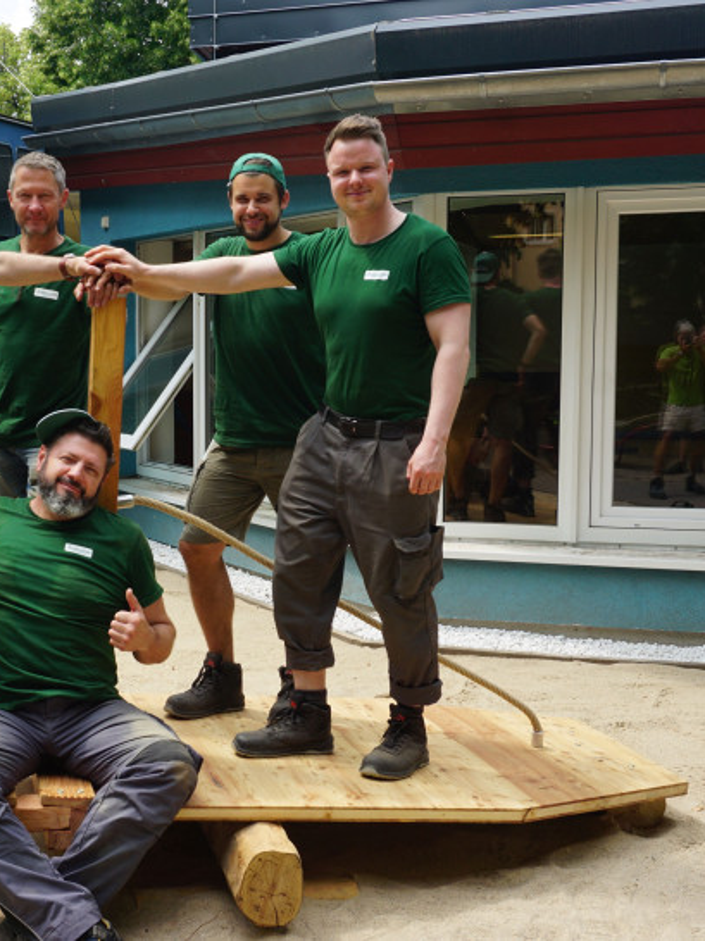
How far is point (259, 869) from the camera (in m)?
3.16
